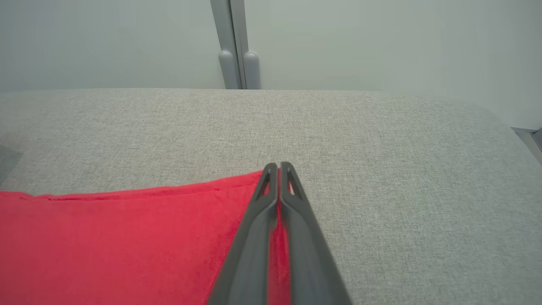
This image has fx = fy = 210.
The Euclidean distance from the pale wall at (127, 42) to pixel (86, 59) measures 16.5 cm.
The estimated depth of the wall panel at (339, 42) from the camera is 49.5 cm.
The camera depth at the pale wall at (127, 42) is 53.6 cm.
In the real scene, pixel (386, 108) and the wall panel at (339, 42) are separated by 30.6 cm, point to point.
Of pixel (386, 108) and pixel (88, 39), the one nearer the lens is pixel (386, 108).
The distance from pixel (343, 96) to pixel (88, 39) is 67.2 cm.
Measured from the camera, pixel (156, 116) is 24.5 cm away.
